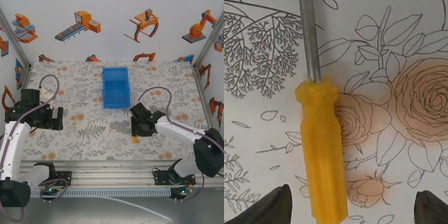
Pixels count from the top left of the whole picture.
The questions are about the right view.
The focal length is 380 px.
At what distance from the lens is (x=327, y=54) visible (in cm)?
15.9

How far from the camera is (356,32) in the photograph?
0.505ft

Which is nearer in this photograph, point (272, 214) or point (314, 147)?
point (272, 214)

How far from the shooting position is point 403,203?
184mm

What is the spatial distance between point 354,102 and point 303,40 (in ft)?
0.11

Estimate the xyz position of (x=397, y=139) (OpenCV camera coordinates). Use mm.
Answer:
(28, 12, 170)

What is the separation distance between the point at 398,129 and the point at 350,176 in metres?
0.03

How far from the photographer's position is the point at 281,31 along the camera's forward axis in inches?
6.24

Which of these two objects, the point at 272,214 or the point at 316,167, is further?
the point at 316,167

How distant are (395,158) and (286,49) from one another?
0.223 ft

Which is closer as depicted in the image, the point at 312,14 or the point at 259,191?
the point at 312,14

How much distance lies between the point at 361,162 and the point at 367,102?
0.101 ft

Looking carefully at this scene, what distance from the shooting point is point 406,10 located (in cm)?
14.8

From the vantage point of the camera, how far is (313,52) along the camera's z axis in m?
0.16

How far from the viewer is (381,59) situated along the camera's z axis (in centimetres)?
15.7

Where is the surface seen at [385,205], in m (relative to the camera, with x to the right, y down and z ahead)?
(0.025, 0.046, 0.186)

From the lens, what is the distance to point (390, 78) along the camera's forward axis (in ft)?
0.52
